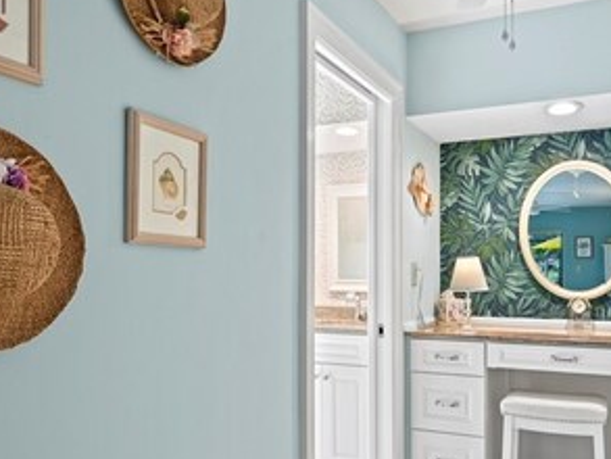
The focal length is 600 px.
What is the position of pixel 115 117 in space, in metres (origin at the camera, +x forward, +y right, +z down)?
(1.45, -0.41, -0.24)

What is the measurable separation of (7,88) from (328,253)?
3008mm

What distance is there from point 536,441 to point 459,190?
155 centimetres

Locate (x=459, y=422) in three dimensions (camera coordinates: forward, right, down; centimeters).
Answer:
(287, 78, 98)

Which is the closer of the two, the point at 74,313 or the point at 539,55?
the point at 74,313

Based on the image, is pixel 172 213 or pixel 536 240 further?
pixel 536 240

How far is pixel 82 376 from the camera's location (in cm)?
130

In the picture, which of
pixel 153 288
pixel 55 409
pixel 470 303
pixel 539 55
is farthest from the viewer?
pixel 470 303

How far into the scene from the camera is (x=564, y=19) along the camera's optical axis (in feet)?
9.49

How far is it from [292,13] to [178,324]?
1.19 m

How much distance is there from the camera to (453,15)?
3064 mm

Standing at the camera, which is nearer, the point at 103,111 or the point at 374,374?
the point at 103,111

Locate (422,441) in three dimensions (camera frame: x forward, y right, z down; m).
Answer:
(2.94, 0.61, 1.09)

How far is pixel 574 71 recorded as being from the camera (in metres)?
2.82

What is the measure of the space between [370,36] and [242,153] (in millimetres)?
1241

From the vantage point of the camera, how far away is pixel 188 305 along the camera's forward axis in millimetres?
1616

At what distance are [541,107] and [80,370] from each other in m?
2.48

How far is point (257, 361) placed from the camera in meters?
1.87

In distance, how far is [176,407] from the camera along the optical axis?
1.54 meters

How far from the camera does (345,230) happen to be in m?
4.08

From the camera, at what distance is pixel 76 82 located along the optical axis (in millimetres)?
1357

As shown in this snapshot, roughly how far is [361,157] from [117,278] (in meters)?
2.85

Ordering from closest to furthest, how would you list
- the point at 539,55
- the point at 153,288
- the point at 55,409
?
1. the point at 55,409
2. the point at 153,288
3. the point at 539,55
